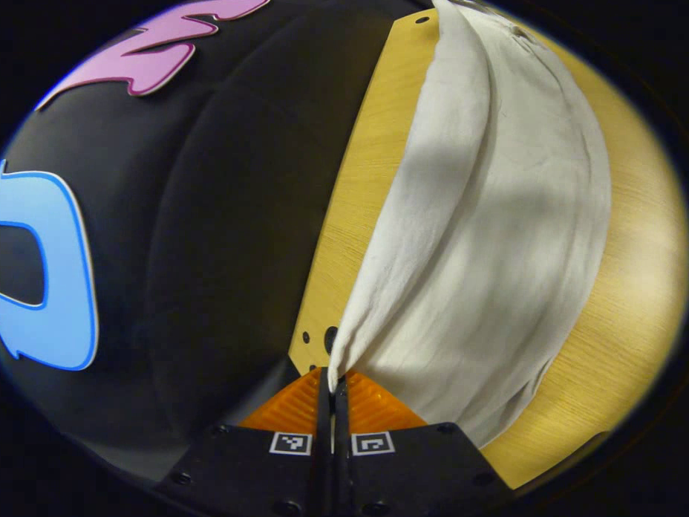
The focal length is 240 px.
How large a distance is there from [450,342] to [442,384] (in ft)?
0.129

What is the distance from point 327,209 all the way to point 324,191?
0.119ft

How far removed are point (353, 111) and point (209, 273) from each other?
38.6cm

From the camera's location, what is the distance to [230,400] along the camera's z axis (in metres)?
0.371

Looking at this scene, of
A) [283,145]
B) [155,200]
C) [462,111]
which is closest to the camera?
[462,111]

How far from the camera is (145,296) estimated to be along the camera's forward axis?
23.2cm

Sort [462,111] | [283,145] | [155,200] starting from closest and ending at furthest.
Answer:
[462,111], [155,200], [283,145]

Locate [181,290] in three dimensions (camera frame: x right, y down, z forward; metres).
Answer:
(-0.225, 0.049, 0.270)

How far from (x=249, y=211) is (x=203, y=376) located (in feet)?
1.111

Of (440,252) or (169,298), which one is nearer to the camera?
(440,252)

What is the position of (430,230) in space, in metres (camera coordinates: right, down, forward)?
(0.049, -0.018, 0.129)

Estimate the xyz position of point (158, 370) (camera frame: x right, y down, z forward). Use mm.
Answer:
(-303, 206, 258)

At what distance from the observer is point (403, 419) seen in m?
0.077

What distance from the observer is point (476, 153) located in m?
0.124

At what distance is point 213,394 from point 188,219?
1.234 ft

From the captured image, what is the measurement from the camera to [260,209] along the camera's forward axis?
31.6 cm

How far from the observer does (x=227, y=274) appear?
314 millimetres

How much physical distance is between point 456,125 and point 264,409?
211 millimetres

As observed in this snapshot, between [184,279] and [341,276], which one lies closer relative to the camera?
[184,279]

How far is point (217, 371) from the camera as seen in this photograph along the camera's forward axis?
340mm

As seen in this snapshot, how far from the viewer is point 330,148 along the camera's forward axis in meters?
0.351

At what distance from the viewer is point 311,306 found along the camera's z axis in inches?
16.74

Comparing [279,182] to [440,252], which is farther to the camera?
[279,182]
